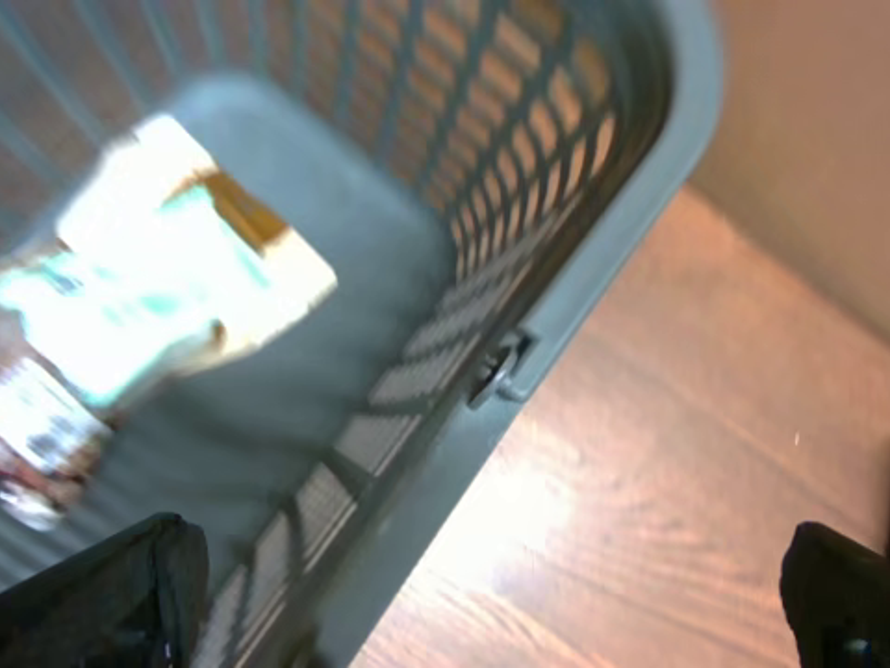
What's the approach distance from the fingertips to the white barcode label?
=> around 19.9 cm
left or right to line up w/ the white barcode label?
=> left
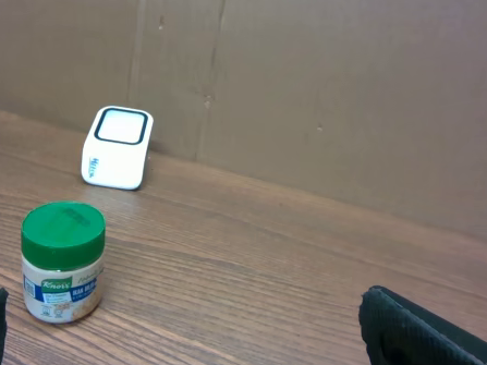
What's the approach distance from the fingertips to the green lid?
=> around 15.1 cm
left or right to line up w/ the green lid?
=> left
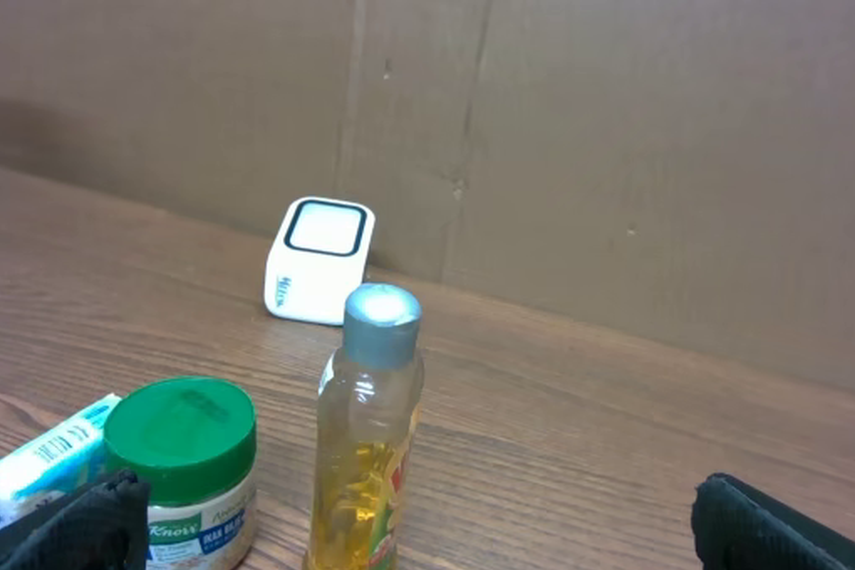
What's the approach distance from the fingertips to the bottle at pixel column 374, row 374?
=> around 11.3 cm
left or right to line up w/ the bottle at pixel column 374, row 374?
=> left
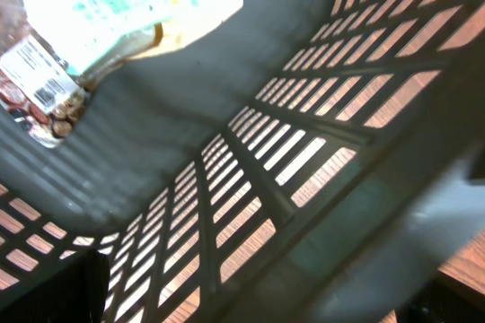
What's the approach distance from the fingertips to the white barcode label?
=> around 16.3 cm
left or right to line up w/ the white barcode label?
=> left
